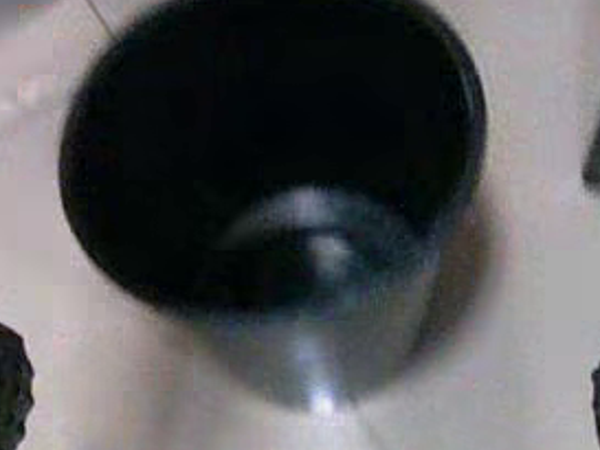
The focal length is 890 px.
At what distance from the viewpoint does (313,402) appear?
2.248 feet

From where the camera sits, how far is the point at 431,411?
68.4cm

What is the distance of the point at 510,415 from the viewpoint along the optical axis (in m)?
0.675

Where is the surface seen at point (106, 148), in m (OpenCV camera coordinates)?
(-0.122, -0.048, 0.565)

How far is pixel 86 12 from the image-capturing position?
0.892 m

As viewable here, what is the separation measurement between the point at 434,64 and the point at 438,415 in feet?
0.897

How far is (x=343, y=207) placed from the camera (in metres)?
0.757

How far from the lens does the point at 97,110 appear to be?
1.820 ft

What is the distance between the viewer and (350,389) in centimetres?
65.9

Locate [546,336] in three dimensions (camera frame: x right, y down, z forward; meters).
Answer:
(0.190, 0.087, 0.694)

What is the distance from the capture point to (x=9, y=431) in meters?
0.095

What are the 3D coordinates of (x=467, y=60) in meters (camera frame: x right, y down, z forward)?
(0.096, -0.094, 0.525)

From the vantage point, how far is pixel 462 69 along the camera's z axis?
1.713 ft
